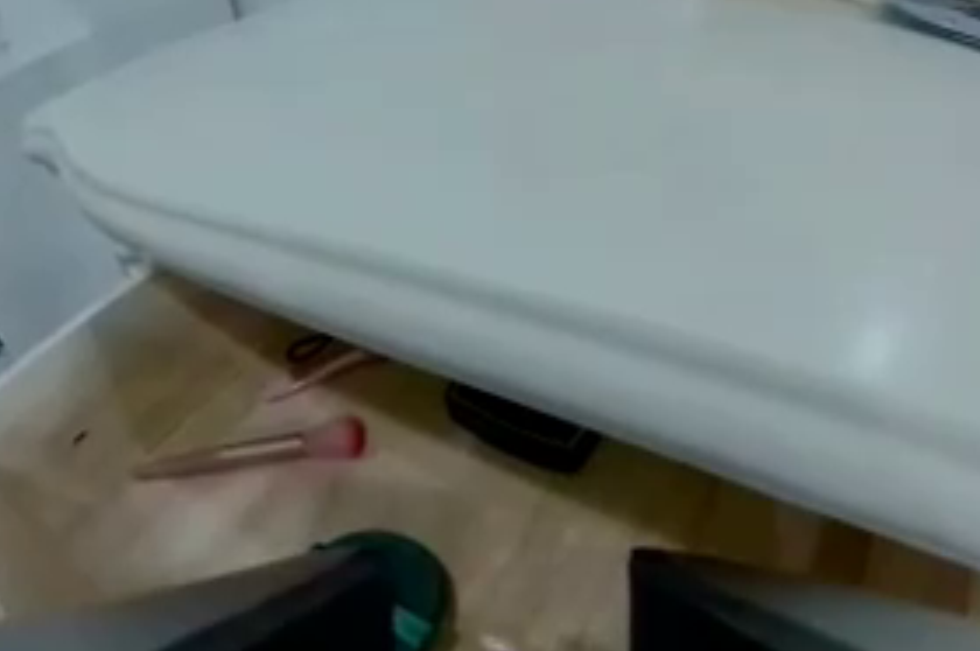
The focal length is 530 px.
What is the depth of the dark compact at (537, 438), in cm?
22.2
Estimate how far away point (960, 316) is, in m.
0.077
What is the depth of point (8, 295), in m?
0.624
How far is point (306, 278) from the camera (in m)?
0.112
